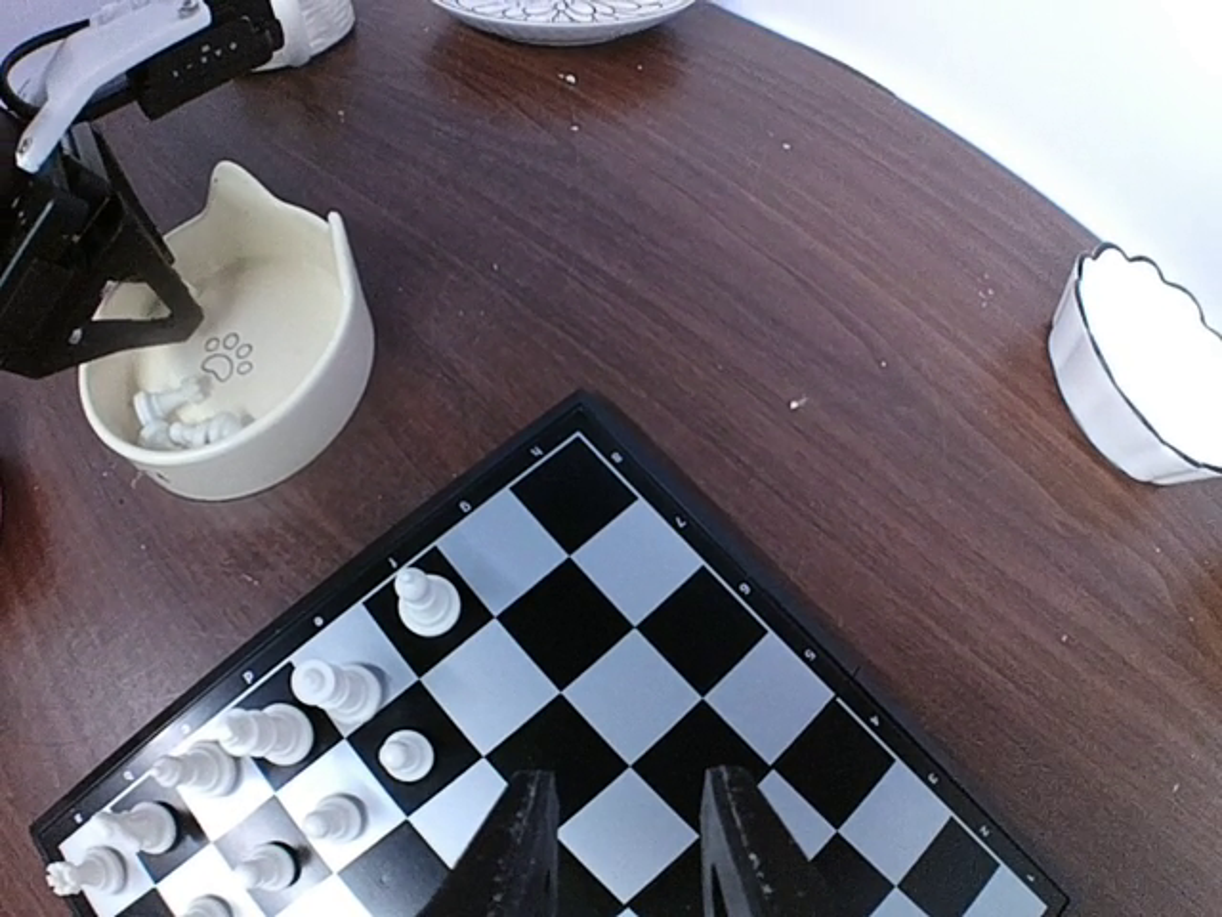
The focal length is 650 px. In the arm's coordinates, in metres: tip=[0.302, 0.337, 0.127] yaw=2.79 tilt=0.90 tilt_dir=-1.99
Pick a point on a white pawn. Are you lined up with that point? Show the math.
White pawn: pixel (430, 602)
Going straight down, the gripper lands at: (604, 787)
Error right in the picture ≈ -0.053 m
Error up in the picture ≈ 0.053 m
Picture right, in the arm's axes = (cos(yaw), sin(yaw)) = (cos(2.79), sin(2.79)) = (-0.939, 0.344)
Picture up, in the arm's axes = (-sin(yaw), cos(yaw)) = (-0.344, -0.939)
Move = error right × picture right + error up × picture up = -0.053 × (-0.939, 0.344) + 0.053 × (-0.344, -0.939) = (0.032, -0.068) m
Goal = tip + move = (0.302, 0.337) + (0.032, -0.068) = (0.334, 0.269) m
Length of the move = √(0.032² + (-0.068)²) = 0.075 m
Lined up (within 0.02 m)? 0.075 ≥ 0.02, so no
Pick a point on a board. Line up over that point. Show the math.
Board: pixel (625, 654)
Going straight down, the gripper lands at: (604, 787)
Error right in the picture ≈ 0.007 m
Error up in the picture ≈ 0.042 m
Picture right, in the arm's axes = (cos(yaw), sin(yaw)) = (cos(2.79), sin(2.79)) = (-0.939, 0.344)
Picture up, in the arm's axes = (-sin(yaw), cos(yaw)) = (-0.344, -0.939)
Move = error right × picture right + error up × picture up = 0.007 × (-0.939, 0.344) + 0.042 × (-0.344, -0.939) = (-0.021, -0.037) m
Goal = tip + move = (0.302, 0.337) + (-0.021, -0.037) = (0.281, 0.300) m
Length of the move = √((-0.021)² + (-0.037)²) = 0.043 m
Lined up to begin with (within 0.02 m)? 0.043 ≥ 0.02, so no
